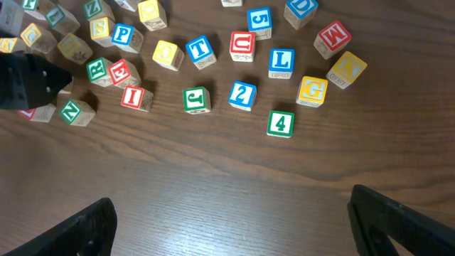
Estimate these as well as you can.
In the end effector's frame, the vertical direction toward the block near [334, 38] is up.
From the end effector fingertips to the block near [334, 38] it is 0.27 metres.
